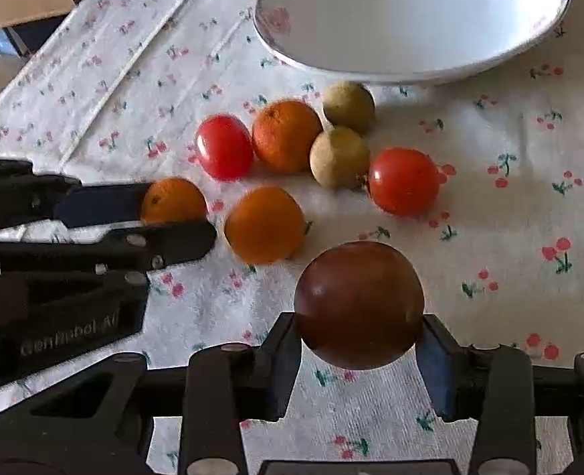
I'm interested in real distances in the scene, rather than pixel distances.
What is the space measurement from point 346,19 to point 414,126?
9.5 cm

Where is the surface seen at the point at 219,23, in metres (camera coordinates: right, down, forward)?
(-0.055, -0.150, 0.327)

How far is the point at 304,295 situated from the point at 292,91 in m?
0.16

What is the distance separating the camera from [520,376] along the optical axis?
84 mm

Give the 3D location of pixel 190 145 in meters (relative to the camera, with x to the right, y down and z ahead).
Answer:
(-0.057, -0.050, 0.269)

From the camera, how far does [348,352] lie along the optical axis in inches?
5.50

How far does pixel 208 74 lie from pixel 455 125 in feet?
0.53

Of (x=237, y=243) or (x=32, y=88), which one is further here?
(x=32, y=88)

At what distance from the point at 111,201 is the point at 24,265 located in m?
0.07

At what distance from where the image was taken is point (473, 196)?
0.20 metres

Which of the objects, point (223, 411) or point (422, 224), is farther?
point (422, 224)

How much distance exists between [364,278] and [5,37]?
81.5 cm

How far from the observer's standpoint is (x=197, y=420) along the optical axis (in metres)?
0.07

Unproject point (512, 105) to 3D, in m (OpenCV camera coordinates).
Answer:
(0.107, -0.064, 0.219)

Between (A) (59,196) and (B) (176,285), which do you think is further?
(B) (176,285)

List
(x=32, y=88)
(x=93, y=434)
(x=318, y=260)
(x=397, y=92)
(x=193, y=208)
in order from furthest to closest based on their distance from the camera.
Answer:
(x=32, y=88) → (x=397, y=92) → (x=193, y=208) → (x=318, y=260) → (x=93, y=434)

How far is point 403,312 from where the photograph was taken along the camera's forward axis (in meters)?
0.14

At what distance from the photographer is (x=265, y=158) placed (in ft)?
0.74

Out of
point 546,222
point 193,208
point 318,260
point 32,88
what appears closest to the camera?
point 318,260

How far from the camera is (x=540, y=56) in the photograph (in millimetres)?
230

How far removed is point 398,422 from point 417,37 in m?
0.20

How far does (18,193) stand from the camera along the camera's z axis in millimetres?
176

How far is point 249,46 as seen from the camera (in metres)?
0.30
